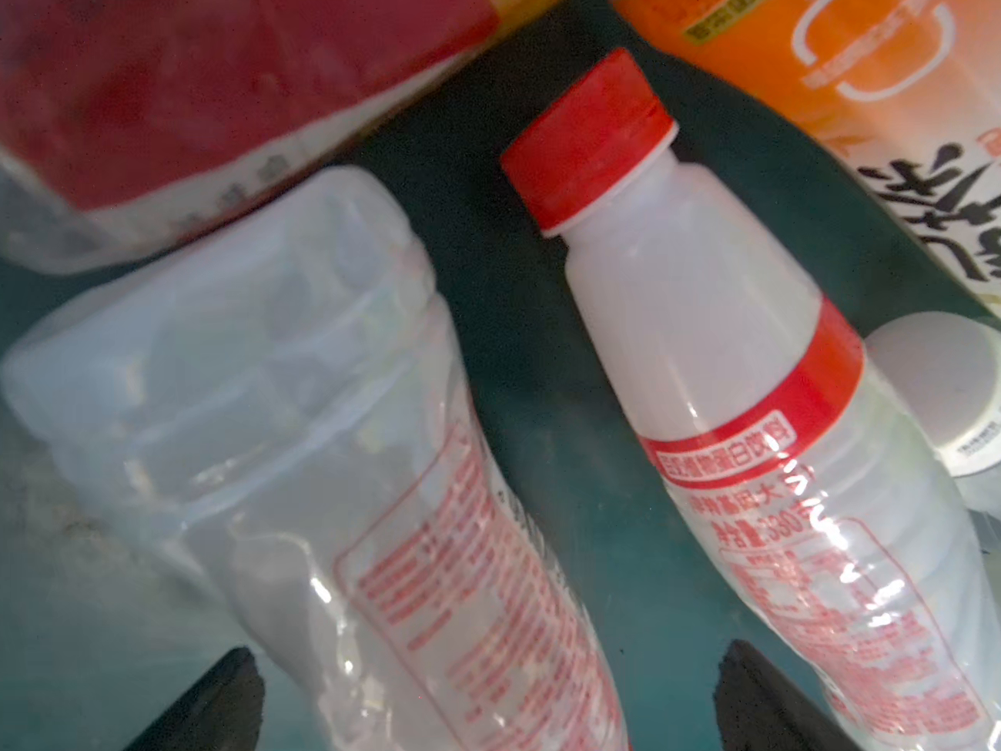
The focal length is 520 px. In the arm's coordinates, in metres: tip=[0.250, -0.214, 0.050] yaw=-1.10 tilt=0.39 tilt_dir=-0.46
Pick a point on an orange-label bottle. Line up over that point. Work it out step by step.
Orange-label bottle: at (916, 86)
Spot straight below the gripper: (481, 666)
Error right in the image ~ 0.072 m
Error up in the image ~ 0.093 m
Image right, in the arm's axes = (cos(yaw), sin(yaw)) = (cos(-1.10), sin(-1.10)) = (0.454, -0.891)
Image up, in the arm's axes = (-sin(yaw), cos(yaw)) = (0.891, 0.454)
Move = error right * image right + error up * image up = 0.072 * (0.454, -0.891) + 0.093 * (0.891, 0.454) = (0.116, -0.022) m
New position = tip + move = (0.250, -0.214) + (0.116, -0.022) = (0.366, -0.236) m
Length of the move = sqrt(0.116**2 + (-0.022)**2) = 0.118 m
Lined up to begin with (within 0.02 m)? 0.118 >= 0.02, so no
